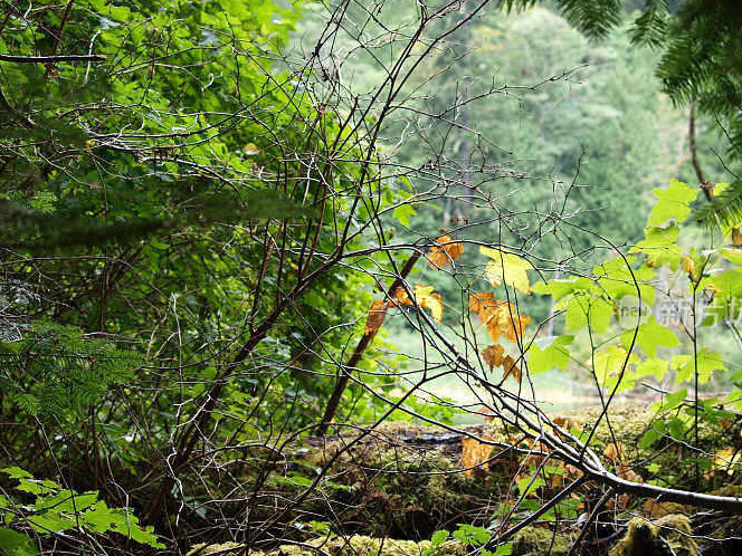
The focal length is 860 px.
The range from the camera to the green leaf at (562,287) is 1.61m.
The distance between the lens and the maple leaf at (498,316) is 1.70m.
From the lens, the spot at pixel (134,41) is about 1.88m away.
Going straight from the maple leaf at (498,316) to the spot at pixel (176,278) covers 0.88m.
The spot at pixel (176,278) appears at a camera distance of 2.13m.
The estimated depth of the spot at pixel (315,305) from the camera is 2.20m.
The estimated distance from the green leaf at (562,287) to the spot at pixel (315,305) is 0.80m.
